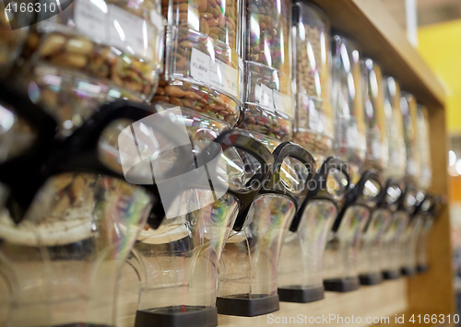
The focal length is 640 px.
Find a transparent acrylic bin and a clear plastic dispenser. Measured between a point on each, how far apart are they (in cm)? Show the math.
Transparent acrylic bin: pixel (348, 105), depth ≈ 166.8 cm
Clear plastic dispenser: pixel (379, 165), depth ≈ 178.7 cm
Difference across the image ≈ 18.9 cm
Depth difference = 178.7 − 166.8 = 11.9 cm
Total distance = √(difference across the image² + depth difference²) = √(18.9² + 11.9²) = 22.3 cm
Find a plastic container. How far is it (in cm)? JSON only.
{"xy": [263, 237], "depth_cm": 127.7}
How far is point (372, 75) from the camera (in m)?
1.879
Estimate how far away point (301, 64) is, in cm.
146.3
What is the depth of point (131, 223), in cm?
100.4
